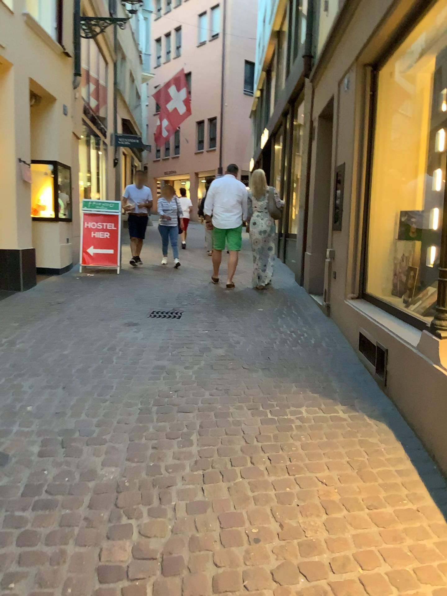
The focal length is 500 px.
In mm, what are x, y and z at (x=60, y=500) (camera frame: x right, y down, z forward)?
(-692, 893, 2125)

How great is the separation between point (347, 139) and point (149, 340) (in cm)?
262

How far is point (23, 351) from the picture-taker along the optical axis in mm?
3936

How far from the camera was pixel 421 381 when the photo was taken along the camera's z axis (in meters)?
2.59

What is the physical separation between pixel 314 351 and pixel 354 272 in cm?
92

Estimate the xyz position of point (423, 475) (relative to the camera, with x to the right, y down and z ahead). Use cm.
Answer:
(94, 86, 232)

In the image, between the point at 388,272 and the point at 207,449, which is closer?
the point at 207,449

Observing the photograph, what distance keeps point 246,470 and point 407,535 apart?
76 cm

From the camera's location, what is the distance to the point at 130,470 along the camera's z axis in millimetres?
2373

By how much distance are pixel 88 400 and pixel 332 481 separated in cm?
161

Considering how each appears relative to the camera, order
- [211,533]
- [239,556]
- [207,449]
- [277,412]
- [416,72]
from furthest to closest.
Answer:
[416,72] → [277,412] → [207,449] → [211,533] → [239,556]

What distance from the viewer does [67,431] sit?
273 cm

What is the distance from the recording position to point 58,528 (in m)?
1.95

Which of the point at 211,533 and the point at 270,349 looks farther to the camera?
the point at 270,349

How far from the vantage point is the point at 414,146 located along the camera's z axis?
173 inches

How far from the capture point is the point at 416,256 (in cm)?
403

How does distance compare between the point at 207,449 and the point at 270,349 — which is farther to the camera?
the point at 270,349

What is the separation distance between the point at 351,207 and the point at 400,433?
2396mm

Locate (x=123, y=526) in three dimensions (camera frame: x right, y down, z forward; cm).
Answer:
(-39, 93, 198)

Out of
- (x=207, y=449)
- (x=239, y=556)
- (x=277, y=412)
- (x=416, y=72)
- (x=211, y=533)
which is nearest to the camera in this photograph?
(x=239, y=556)

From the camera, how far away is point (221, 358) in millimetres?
4008

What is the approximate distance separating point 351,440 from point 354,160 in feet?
9.13

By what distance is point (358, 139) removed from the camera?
14.7 ft
